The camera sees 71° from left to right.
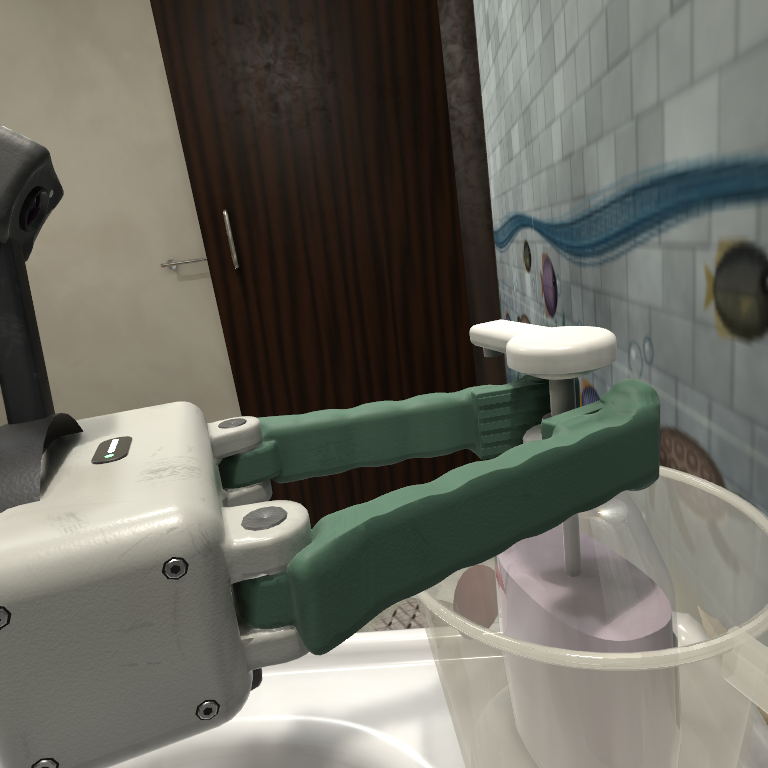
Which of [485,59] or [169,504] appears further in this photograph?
[485,59]

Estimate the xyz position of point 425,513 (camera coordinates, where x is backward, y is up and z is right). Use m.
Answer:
(-0.117, -0.028, 0.009)

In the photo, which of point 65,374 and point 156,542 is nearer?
point 156,542

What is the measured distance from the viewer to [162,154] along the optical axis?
2352 mm

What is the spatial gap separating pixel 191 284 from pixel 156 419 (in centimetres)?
252.6

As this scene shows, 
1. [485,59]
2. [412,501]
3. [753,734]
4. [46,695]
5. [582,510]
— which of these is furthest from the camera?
[485,59]

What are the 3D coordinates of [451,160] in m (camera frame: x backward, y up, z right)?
(-1.564, 0.655, 0.198)

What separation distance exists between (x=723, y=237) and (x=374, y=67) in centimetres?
151.2

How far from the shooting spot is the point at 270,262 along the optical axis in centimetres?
155.2

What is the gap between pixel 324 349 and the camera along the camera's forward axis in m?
1.634

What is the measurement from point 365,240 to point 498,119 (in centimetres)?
88.2

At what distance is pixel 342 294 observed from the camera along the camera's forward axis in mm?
1604

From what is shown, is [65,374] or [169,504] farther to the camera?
[65,374]

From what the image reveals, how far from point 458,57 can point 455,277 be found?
2.027ft

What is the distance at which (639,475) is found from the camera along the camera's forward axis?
0.513 ft

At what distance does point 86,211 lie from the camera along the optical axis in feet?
8.007

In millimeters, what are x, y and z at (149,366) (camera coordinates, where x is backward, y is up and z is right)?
(-2615, 86, -1149)

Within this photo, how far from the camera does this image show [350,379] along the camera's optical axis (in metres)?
1.668

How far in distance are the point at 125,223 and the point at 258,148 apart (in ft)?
4.192

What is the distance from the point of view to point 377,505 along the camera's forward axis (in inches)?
4.59

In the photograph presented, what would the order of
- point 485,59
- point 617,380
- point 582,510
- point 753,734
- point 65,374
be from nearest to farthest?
point 582,510, point 753,734, point 617,380, point 485,59, point 65,374

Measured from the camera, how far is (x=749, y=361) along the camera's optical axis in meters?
0.207

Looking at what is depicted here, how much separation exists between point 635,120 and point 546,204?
0.226m
